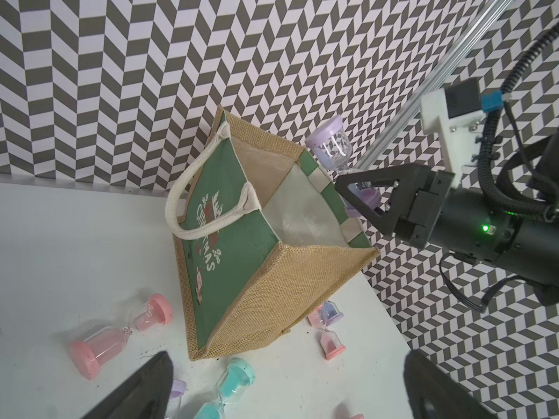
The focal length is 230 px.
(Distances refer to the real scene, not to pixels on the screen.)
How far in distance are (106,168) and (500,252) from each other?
1.768 ft

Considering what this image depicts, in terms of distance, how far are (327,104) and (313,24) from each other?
16.8 cm

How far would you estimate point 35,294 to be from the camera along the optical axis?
0.866 ft

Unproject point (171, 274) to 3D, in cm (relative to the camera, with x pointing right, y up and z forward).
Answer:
(-18.0, -10.2, 37.7)

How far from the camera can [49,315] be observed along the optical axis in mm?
260

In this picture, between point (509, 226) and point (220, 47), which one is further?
point (220, 47)

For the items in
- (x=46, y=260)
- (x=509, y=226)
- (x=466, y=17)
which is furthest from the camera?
(x=466, y=17)

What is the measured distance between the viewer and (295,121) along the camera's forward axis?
0.538m

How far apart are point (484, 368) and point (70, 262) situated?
87.1 centimetres

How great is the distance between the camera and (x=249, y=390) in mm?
337

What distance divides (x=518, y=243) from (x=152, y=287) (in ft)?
1.385

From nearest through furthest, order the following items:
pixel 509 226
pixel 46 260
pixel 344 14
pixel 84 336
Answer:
pixel 509 226
pixel 84 336
pixel 46 260
pixel 344 14

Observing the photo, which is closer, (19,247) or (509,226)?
(509,226)

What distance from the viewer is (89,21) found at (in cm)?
27.7

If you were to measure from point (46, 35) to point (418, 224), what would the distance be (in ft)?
1.465

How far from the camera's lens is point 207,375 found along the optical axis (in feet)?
1.040

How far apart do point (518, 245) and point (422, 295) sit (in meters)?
0.560

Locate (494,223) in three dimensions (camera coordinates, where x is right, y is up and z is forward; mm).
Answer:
(178, -11, 202)

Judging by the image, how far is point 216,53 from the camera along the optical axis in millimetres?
366

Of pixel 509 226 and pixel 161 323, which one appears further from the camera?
pixel 161 323

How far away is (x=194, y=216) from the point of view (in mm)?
373

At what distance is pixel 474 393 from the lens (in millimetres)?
581

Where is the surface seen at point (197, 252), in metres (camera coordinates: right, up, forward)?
(-0.124, -0.062, 0.345)
